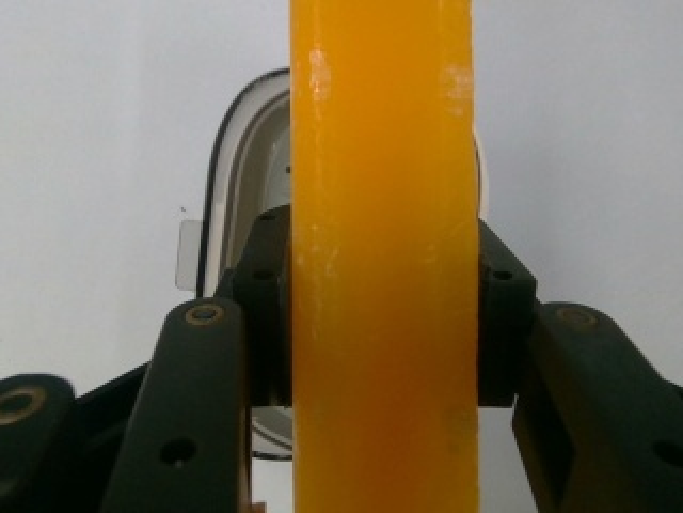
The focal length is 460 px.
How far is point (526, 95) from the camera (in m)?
0.19
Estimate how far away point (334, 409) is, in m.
0.08
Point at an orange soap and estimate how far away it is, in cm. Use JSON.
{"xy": [385, 176], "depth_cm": 7.7}
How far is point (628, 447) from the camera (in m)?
0.05
